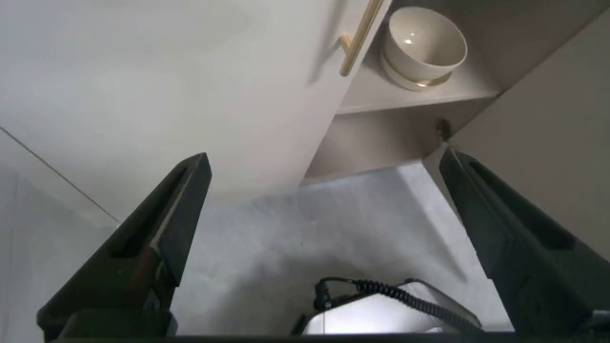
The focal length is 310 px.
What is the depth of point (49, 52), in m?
0.252
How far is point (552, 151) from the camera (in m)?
0.561
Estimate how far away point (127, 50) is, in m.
0.271
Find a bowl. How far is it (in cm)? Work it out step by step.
Position in the image: (425, 42)
Endpoints: (385, 35), (465, 57)
Apparent size = √((465 − 385)² + (57 − 35)²) = 83 px
Actual size ≈ 15.1 cm
Distance = focal length × actual size / apparent size = 310 × 15.1 / 83 = 56.4 cm
